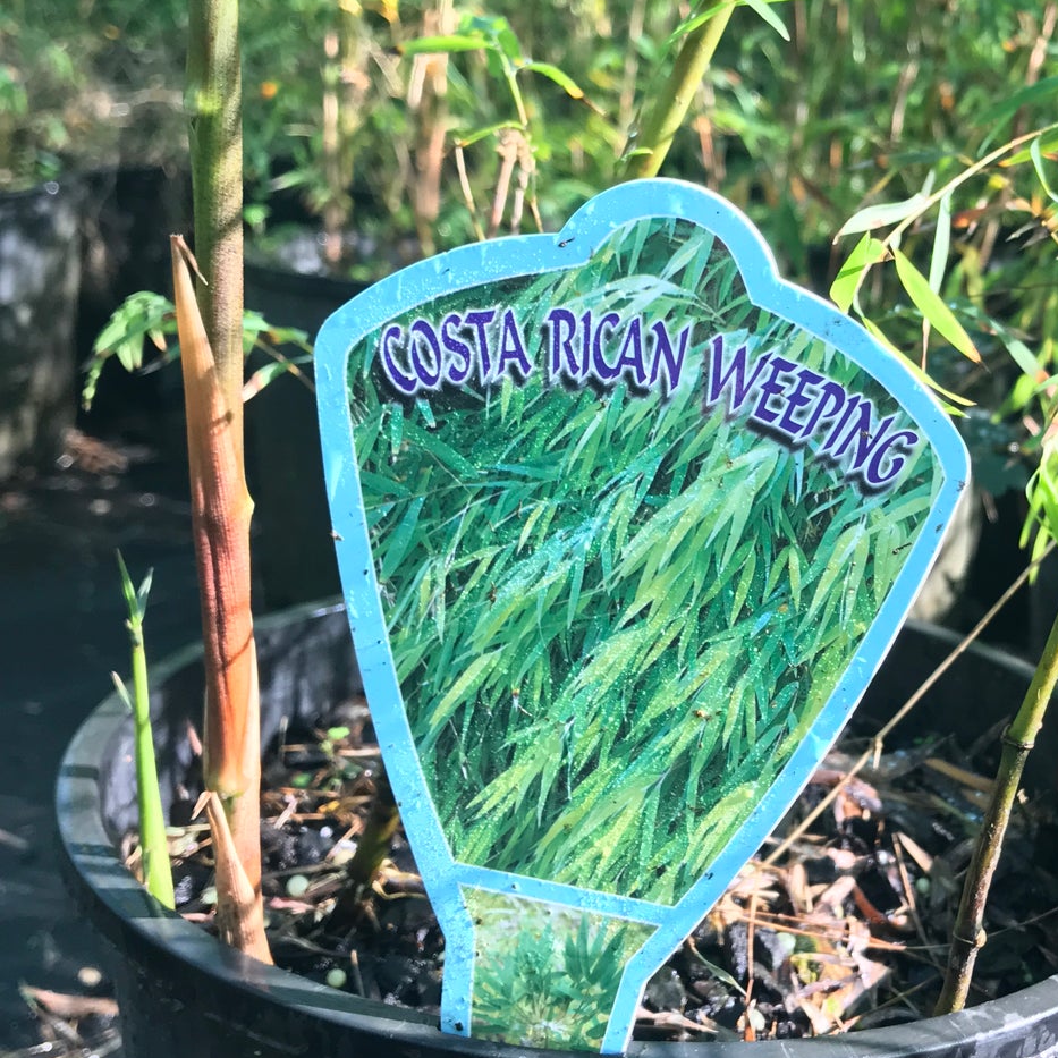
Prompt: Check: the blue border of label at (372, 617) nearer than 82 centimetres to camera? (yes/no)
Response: yes

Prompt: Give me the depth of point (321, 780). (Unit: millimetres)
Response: 762 millimetres, roughly.

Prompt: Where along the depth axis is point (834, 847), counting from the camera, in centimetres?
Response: Somewhere near 74.1 centimetres.

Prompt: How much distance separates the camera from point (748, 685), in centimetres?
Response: Around 58.0 centimetres.

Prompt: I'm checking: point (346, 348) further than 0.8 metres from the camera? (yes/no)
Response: no

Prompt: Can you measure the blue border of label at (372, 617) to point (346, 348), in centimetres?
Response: ~7.1 centimetres

